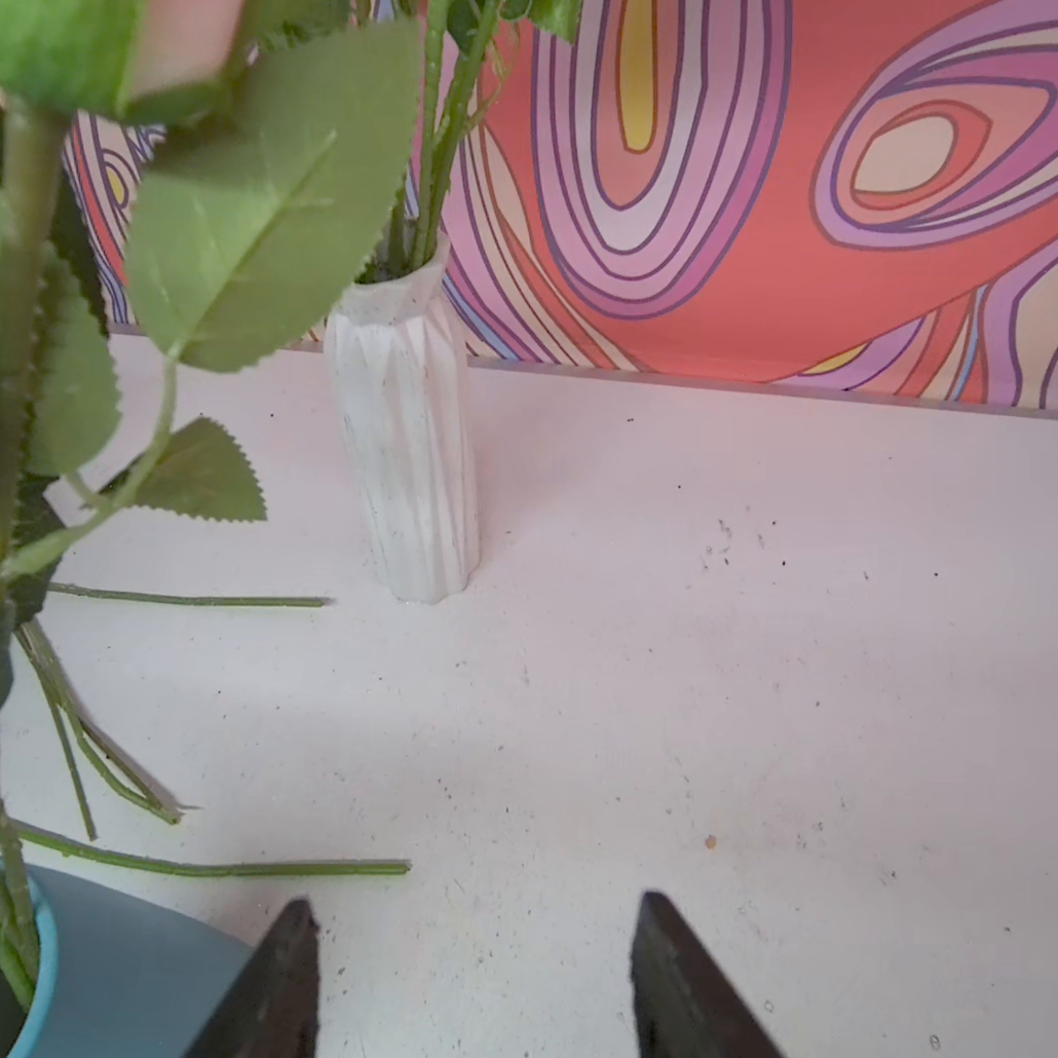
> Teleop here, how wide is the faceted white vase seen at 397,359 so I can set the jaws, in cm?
7.2 cm.
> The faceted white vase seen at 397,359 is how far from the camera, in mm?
368 mm.
